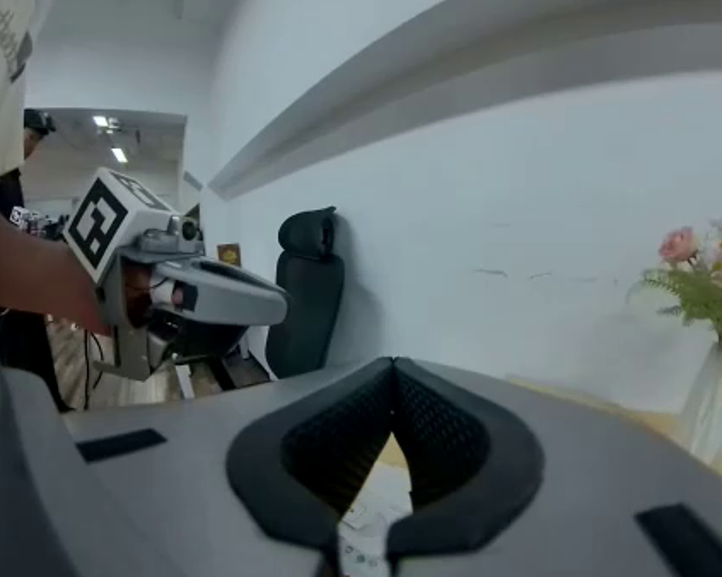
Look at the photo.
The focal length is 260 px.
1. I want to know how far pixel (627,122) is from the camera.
About 22.6cm
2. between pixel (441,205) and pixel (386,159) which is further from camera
Pixel (386,159)
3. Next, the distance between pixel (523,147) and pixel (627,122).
About 19.6cm
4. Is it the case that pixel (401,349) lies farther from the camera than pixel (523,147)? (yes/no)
Yes
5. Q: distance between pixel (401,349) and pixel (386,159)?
About 54.6cm
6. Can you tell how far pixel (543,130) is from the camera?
About 33.9cm
